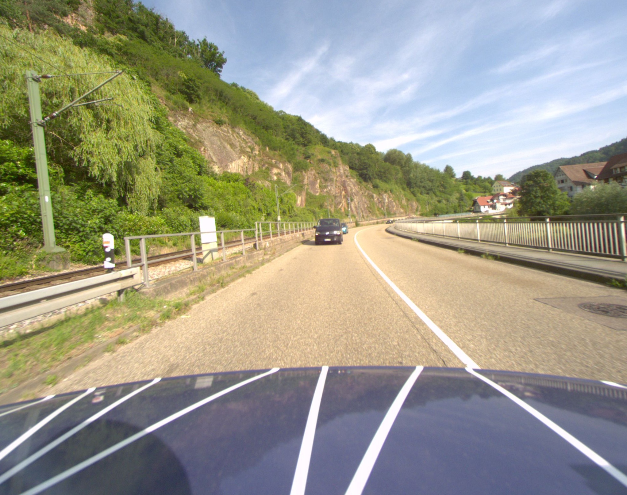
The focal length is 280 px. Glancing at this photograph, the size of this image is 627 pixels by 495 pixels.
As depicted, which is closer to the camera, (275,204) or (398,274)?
(398,274)

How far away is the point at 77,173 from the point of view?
713 inches

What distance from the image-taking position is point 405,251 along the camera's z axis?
14.5 m

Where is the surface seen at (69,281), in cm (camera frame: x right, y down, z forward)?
(-741, 101, 896)

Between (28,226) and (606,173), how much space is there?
345 ft

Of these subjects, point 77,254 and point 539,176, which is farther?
point 539,176

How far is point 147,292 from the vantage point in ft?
20.4

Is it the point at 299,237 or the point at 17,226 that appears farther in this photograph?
the point at 299,237

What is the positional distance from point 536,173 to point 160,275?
83.6m

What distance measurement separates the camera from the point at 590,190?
3726 centimetres

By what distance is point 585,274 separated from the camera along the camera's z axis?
6.34 meters

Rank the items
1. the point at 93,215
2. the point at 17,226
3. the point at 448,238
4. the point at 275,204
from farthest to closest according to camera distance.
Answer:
the point at 275,204 → the point at 448,238 → the point at 93,215 → the point at 17,226

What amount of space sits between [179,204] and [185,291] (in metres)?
22.2

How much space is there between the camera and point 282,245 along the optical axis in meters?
18.0

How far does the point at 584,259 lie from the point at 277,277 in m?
9.15

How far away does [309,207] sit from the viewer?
68.5 metres

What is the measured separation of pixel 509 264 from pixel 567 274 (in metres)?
2.32

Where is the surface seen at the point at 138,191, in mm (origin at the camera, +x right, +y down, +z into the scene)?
(-11462, -3731, 18671)

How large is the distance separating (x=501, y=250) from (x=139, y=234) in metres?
18.1

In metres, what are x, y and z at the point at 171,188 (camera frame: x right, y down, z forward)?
(-11.71, -4.95, 23.44)

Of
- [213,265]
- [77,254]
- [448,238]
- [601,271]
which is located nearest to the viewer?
[601,271]

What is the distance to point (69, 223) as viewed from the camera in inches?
454

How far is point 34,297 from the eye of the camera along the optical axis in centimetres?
645
